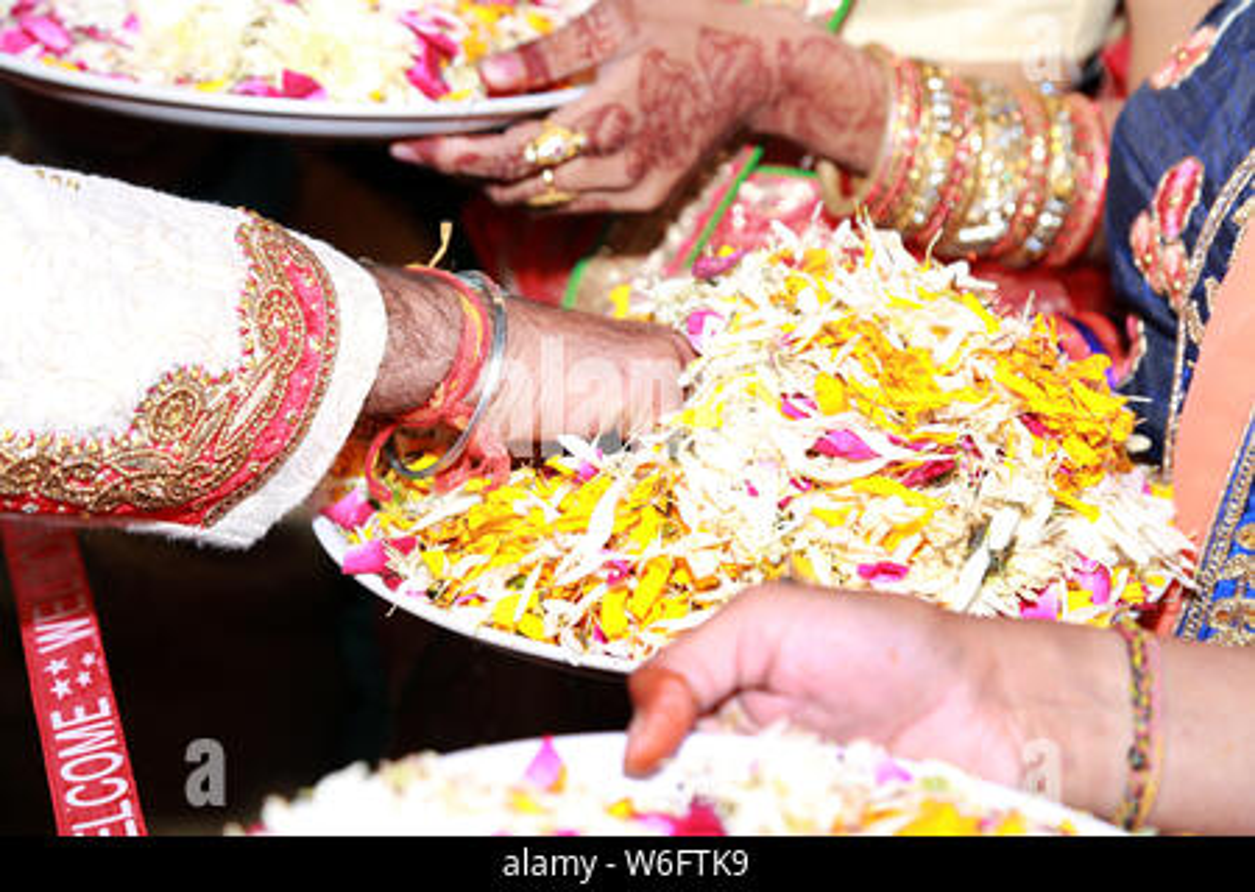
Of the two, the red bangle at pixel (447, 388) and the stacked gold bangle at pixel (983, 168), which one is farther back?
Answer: stacked gold bangle
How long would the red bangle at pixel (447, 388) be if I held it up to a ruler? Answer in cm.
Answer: 7.8
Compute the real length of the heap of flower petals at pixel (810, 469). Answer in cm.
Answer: 26.0
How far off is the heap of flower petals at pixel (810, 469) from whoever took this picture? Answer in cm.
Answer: 58.6
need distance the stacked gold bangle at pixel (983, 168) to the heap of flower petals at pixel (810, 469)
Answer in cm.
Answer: 27.9
